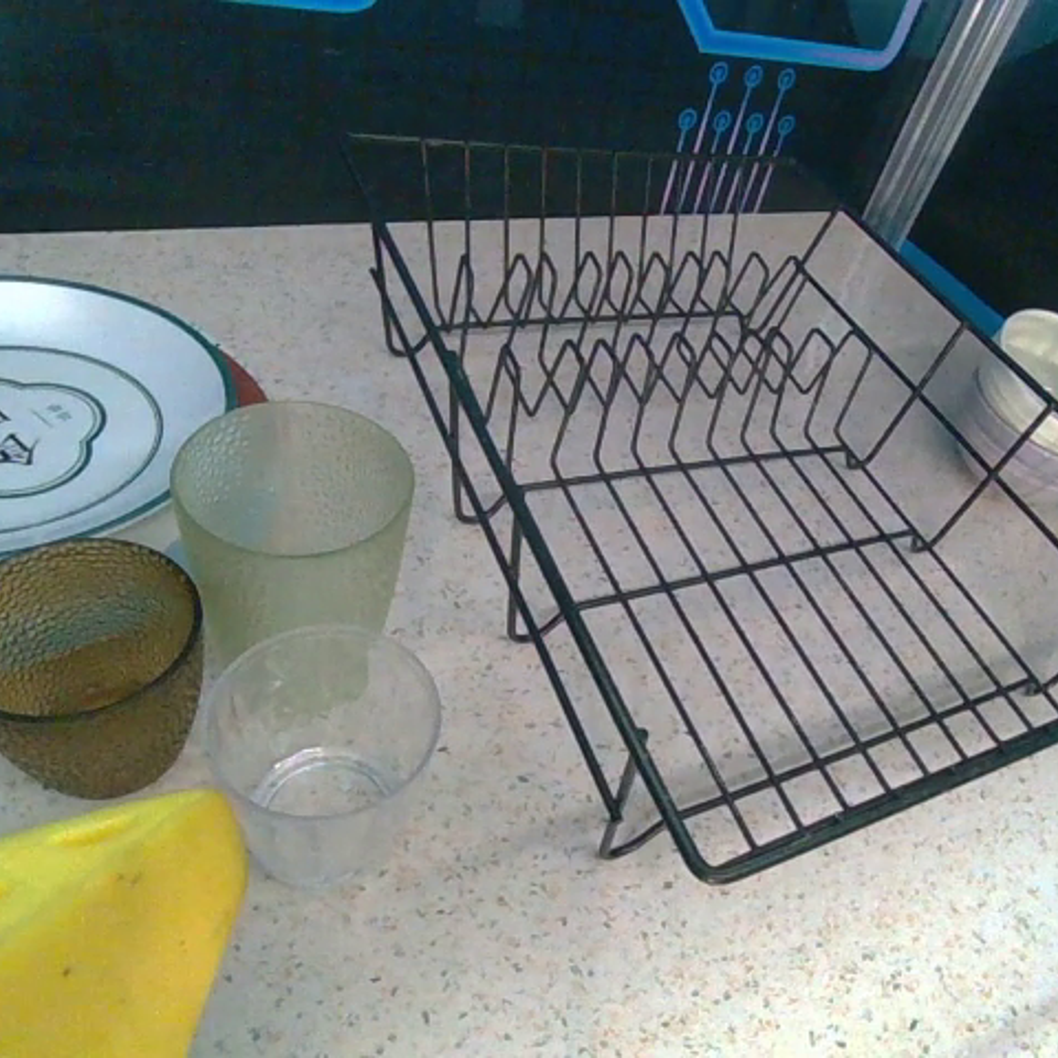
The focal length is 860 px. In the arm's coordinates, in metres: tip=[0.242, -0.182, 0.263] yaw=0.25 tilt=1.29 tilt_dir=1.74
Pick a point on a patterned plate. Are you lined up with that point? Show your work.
Patterned plate: pixel (38, 422)
Going straight down, the gripper lands: below the picture
Gap right in the picture ≈ -0.239 m
Gap up in the picture ≈ 0.271 m
Picture right, in the arm's axes = (cos(yaw), sin(yaw)) = (cos(0.25), sin(0.25)) = (0.969, 0.247)
Picture up, in the arm's axes = (-sin(yaw), cos(yaw)) = (-0.247, 0.969)
Move = gap right × picture right + gap up × picture up = -0.239 × (0.969, 0.247) + 0.271 × (-0.247, 0.969) = (-0.299, 0.204) m
Target = tip + move = (0.242, -0.182) + (-0.299, 0.204) = (-0.057, 0.022) m
Length of the move = √((-0.299)² + 0.204²) = 0.362 m
Lined up (within 0.02 m)? 0.362 ≥ 0.02, so no
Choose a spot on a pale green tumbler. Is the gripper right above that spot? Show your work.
Pale green tumbler: pixel (292, 532)
Going straight down, the gripper lands: below the picture
Gap right in the picture ≈ -0.099 m
Gap up in the picture ≈ 0.190 m
Picture right, in the arm's axes = (cos(yaw), sin(yaw)) = (cos(0.25), sin(0.25)) = (0.969, 0.247)
Picture up, in the arm's axes = (-sin(yaw), cos(yaw)) = (-0.247, 0.969)
Move = gap right × picture right + gap up × picture up = -0.099 × (0.969, 0.247) + 0.190 × (-0.247, 0.969) = (-0.143, 0.160) m
Target = tip + move = (0.242, -0.182) + (-0.143, 0.160) = (0.099, -0.022) m
Length of the move = √((-0.143)² + 0.160²) = 0.215 m
Lined up (within 0.02 m)? 0.215 ≥ 0.02, so no
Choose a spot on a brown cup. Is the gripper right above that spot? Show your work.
Brown cup: pixel (71, 664)
Going straight down, the gripper lands: below the picture
Gap right in the picture ≈ -0.167 m
Gap up in the picture ≈ 0.150 m
Picture right, in the arm's axes = (cos(yaw), sin(yaw)) = (cos(0.25), sin(0.25)) = (0.969, 0.247)
Picture up, in the arm's axes = (-sin(yaw), cos(yaw)) = (-0.247, 0.969)
Move = gap right × picture right + gap up × picture up = -0.167 × (0.969, 0.247) + 0.150 × (-0.247, 0.969) = (-0.199, 0.104) m
Target = tip + move = (0.242, -0.182) + (-0.199, 0.104) = (0.043, -0.078) m
Length of the move = √((-0.199)² + 0.104²) = 0.225 m
Lined up (within 0.02 m)? 0.225 ≥ 0.02, so no
